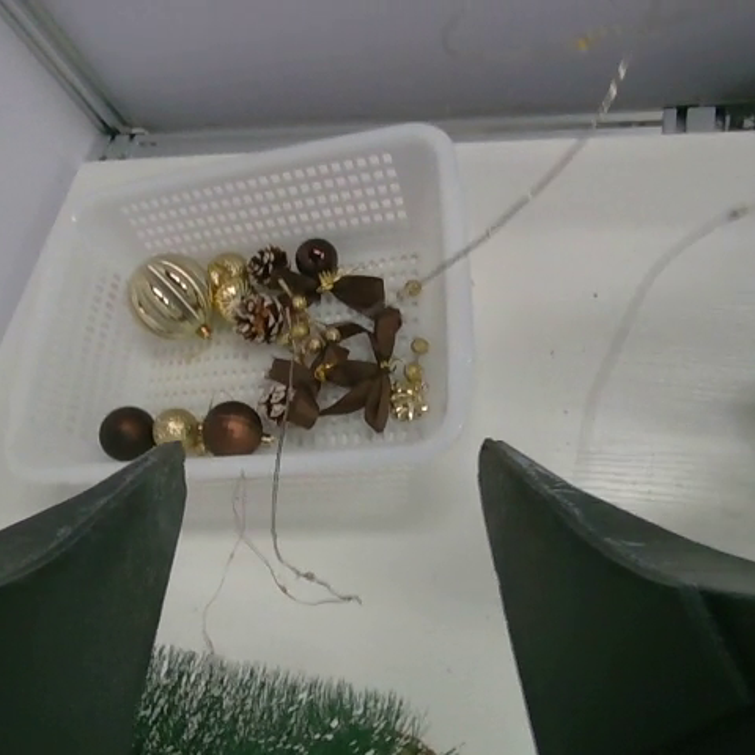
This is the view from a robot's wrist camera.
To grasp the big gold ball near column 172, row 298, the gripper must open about 67 millimeters.
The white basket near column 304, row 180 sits 503 millimeters from the camera.
